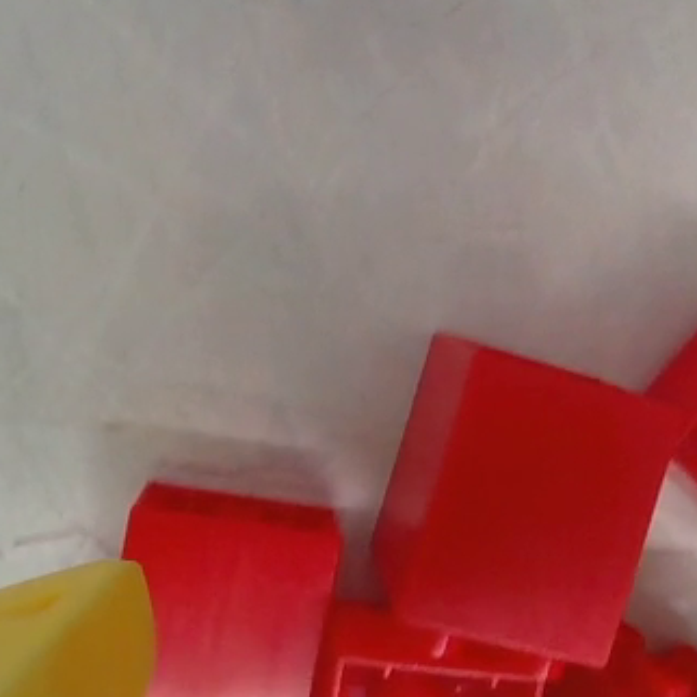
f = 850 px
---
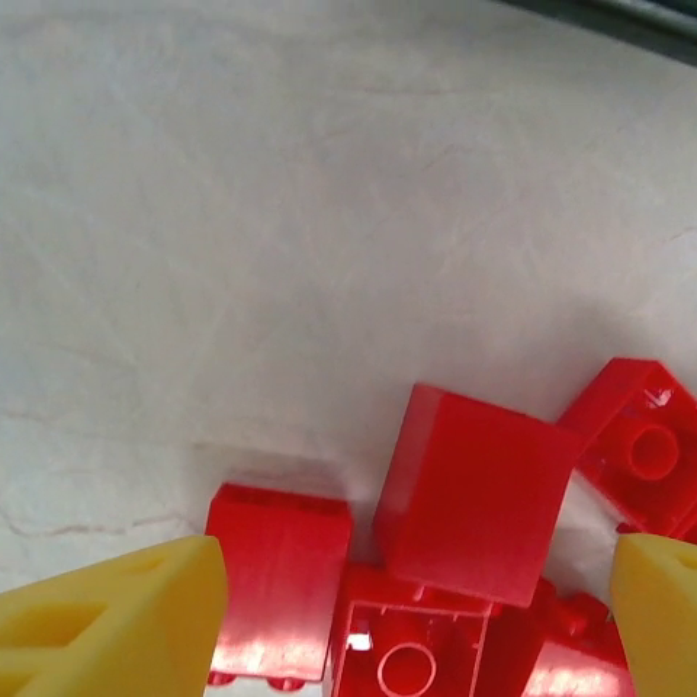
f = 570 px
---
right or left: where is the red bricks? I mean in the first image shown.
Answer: right
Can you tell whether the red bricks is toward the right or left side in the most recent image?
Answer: right
